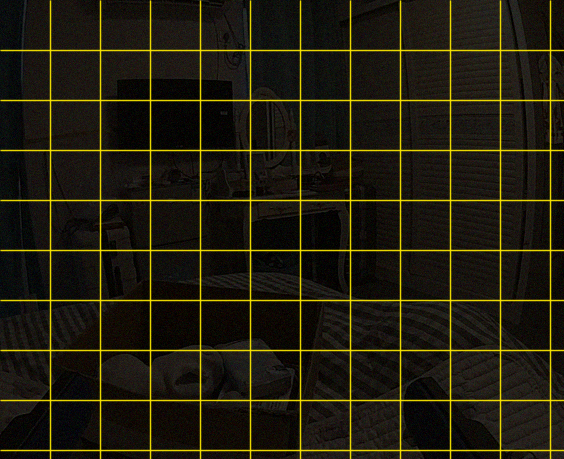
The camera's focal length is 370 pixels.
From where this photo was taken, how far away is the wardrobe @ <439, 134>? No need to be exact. 216cm.
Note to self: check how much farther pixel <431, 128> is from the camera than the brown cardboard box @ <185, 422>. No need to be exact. 196cm.
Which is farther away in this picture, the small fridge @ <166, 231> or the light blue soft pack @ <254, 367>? The small fridge.
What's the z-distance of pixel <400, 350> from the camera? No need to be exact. 39cm.
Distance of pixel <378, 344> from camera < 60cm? Yes.
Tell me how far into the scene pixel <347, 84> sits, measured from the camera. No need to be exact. 277cm.
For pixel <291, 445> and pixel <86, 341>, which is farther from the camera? Pixel <86, 341>.
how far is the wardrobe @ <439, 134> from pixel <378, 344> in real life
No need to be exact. 209cm.
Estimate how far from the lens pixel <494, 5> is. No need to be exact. 160cm.
